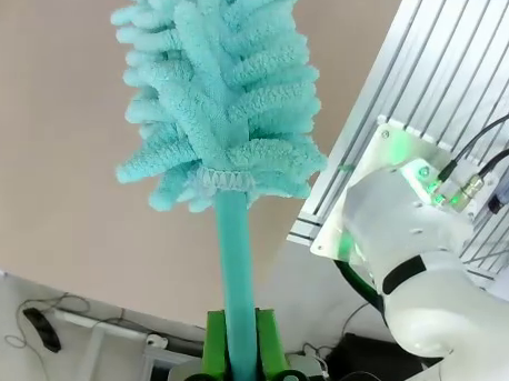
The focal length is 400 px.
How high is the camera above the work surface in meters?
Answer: 0.357
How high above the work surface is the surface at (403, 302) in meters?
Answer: 0.085
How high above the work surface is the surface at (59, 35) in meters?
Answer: 0.000
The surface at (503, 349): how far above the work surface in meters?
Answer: 0.199
